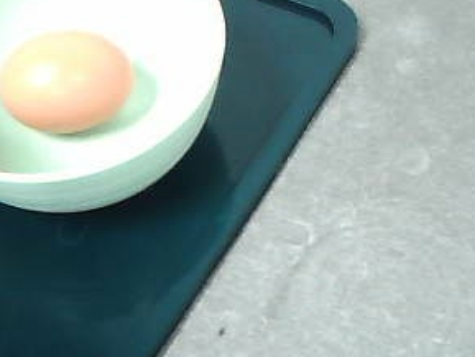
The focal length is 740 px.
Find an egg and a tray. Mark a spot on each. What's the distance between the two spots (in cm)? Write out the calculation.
Egg: at (68, 81), depth ≈ 30.8 cm
Tray: at (15, 323), depth ≈ 30.4 cm
Offset in the image plane ≈ 10.2 cm
Depth offset = 30.8 − 30.4 = 0.4 cm
Straight-line distance = √(offset in the image plane² + depth offset²) = √(10.2² + 0.4²) = 10.2 cm
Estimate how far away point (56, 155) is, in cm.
33.6
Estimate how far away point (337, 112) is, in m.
0.347
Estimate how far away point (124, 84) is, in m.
0.321
